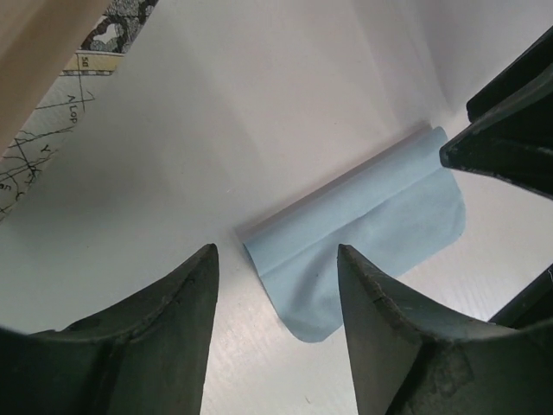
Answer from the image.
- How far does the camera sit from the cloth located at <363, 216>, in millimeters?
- about 209 millimeters
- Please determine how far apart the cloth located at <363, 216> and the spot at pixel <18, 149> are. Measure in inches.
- about 6.3 inches
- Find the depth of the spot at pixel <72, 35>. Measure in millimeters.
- about 149 millimeters
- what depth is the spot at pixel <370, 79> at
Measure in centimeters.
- about 21.0 centimeters
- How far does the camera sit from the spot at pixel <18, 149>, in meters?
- about 0.109 meters
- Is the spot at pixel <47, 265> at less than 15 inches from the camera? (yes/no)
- yes
